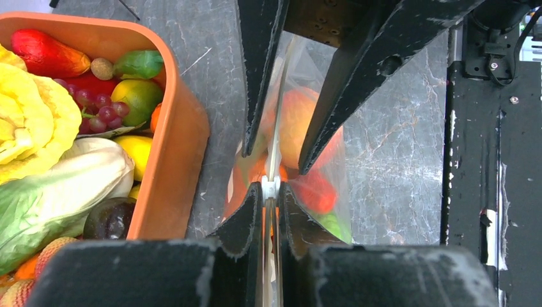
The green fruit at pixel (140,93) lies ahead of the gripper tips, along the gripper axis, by 8.1 inches.
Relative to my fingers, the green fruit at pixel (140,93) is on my left.
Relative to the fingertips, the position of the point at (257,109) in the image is higher.
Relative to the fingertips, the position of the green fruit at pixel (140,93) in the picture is higher.
